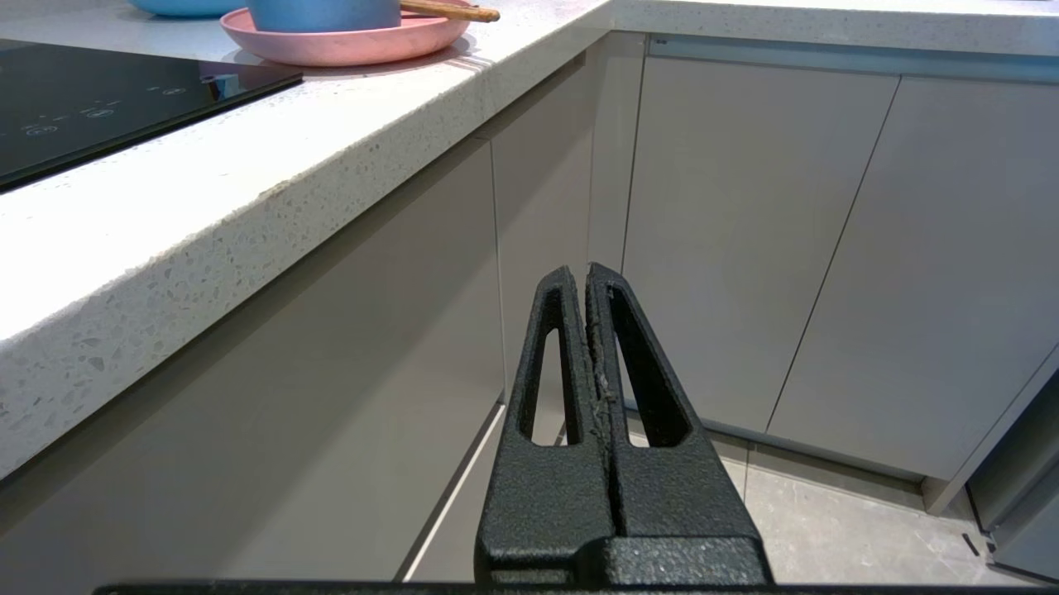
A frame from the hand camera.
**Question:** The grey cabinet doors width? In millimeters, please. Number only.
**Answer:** 307

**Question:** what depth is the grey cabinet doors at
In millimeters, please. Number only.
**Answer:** 840

